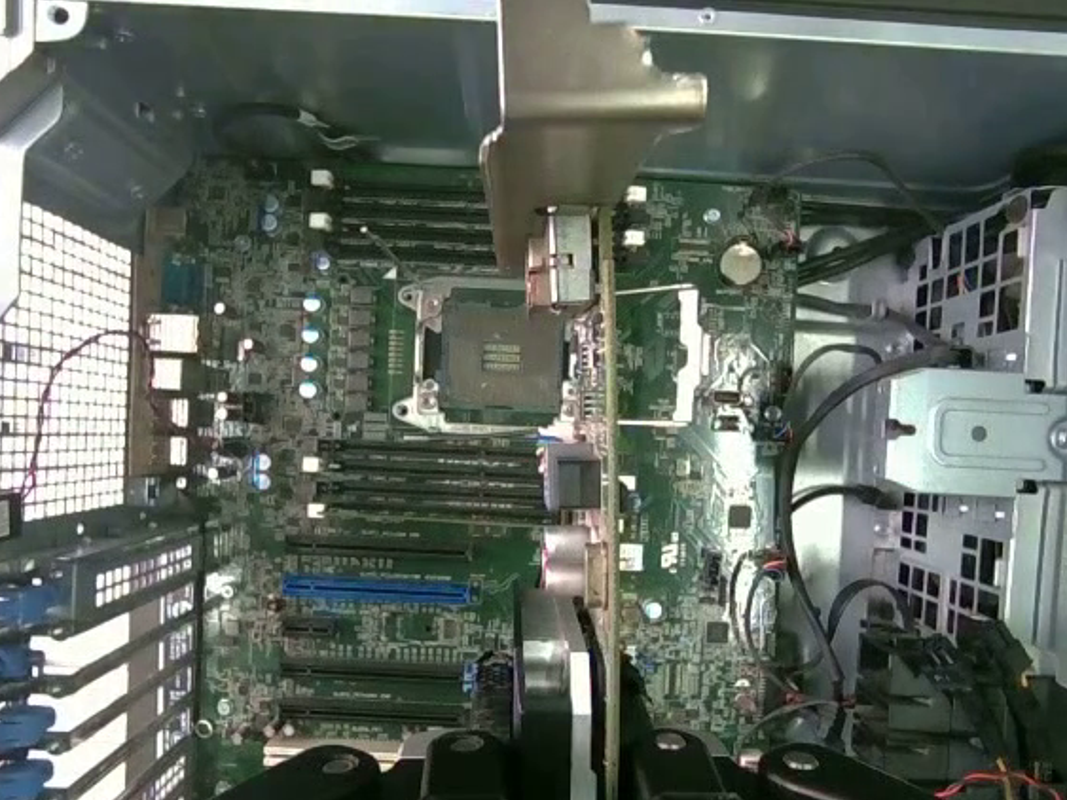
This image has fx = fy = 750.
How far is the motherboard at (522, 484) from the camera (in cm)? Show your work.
Real span ≈ 29.7 cm
Opposite edges: (149, 475), (769, 490)
Span in pixels = sqrt((769 - 149)^2 + (490 - 475)^2) = 620 px
Depth = focal length * real span / span in pixels = 750 * 29.7 / 620 = 35.9 cm
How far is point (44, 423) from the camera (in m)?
0.27
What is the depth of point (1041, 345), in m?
0.29
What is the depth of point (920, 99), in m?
0.26
